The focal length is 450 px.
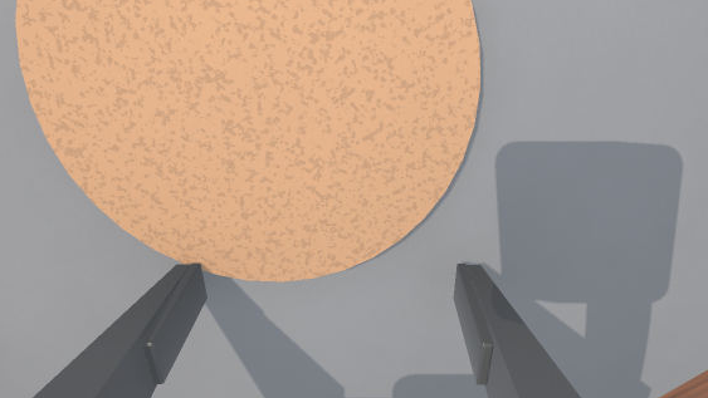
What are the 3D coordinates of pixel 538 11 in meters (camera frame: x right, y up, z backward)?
(0.037, 0.038, -0.090)

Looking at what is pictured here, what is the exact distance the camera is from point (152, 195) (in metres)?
0.105

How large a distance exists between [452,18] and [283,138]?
4.2 centimetres

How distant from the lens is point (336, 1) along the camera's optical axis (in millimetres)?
86

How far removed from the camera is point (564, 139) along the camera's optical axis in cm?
10.1

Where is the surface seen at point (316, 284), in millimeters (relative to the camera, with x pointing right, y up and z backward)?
(-10, -23, -119)

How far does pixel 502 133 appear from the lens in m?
0.101

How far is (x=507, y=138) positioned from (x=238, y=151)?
0.199 feet

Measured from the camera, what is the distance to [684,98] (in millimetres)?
96

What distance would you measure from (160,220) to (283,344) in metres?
0.050

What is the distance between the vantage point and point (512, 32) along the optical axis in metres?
0.092

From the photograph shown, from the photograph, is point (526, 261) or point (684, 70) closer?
point (684, 70)

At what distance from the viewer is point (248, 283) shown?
12.0cm

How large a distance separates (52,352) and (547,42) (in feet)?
0.506

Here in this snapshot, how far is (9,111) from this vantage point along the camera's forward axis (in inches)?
4.00

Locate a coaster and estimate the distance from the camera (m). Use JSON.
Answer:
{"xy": [255, 109], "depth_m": 0.096}
